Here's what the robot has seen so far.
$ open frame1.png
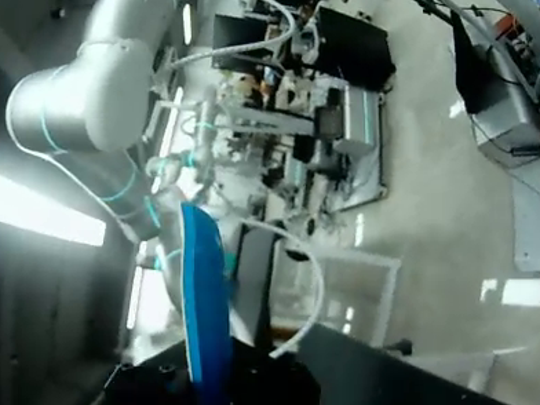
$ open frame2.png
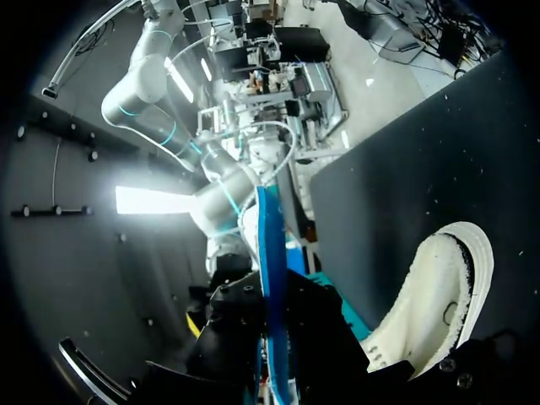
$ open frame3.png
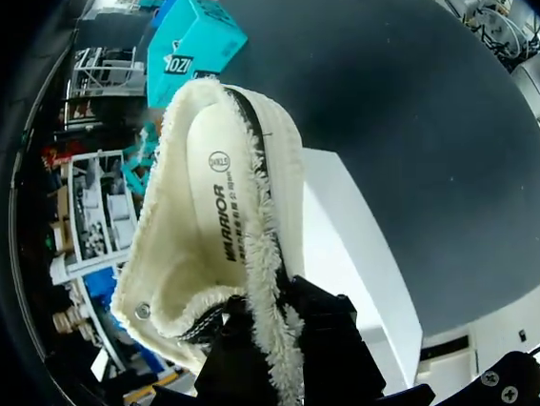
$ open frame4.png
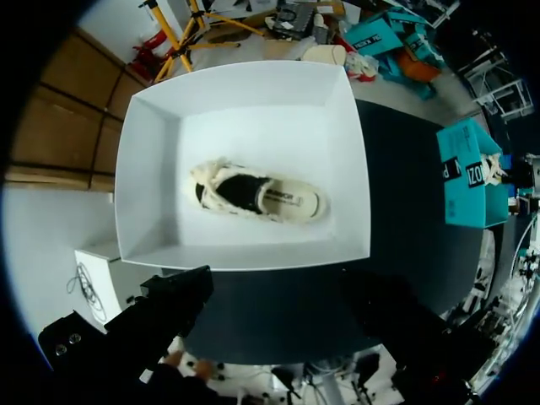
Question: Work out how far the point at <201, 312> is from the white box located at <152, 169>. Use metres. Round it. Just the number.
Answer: 0.3

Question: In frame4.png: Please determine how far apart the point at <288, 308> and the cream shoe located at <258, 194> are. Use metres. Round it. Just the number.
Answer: 0.3

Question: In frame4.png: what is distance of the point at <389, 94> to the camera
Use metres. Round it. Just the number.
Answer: 1.1

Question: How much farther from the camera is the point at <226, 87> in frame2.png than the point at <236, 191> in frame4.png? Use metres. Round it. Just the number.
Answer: 4.2

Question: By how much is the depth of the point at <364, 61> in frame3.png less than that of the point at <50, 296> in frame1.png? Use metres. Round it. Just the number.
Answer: 2.6

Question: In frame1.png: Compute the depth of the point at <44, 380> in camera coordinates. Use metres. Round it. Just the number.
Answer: 2.6

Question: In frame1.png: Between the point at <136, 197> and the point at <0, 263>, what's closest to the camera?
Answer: point at <136, 197>

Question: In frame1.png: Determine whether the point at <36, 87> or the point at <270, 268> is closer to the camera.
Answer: point at <36, 87>

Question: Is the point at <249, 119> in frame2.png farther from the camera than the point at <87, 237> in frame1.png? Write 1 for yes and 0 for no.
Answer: 1

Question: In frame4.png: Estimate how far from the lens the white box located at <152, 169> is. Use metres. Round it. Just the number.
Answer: 0.3

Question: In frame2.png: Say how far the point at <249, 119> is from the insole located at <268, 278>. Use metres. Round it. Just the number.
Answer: 4.1

